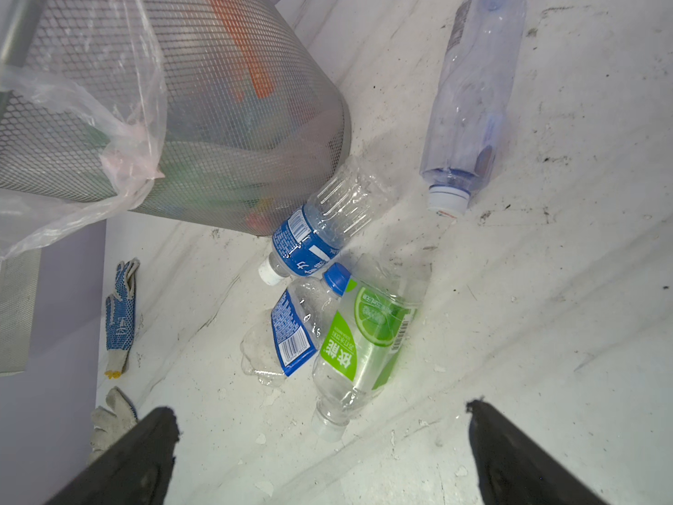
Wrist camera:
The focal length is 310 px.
**Question:** If the pale bluish bottle seen at (467, 116) is the target, which direction of camera turn would worsen the aim, left or right? Format: JSON
**Answer:** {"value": "left"}

**Question:** Scanning sideways across the image, starting from which edge, right or left, would the white cap seen at (446, 200) turn up sooner? Format: JSON
**Answer:** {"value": "right"}

**Question:** Which way should the camera turn, right or left, for the pale bluish bottle seen at (467, 116) to still be visible after whatever is at the centre of the current view has left the frame? Format: JSON
**Answer:** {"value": "right"}

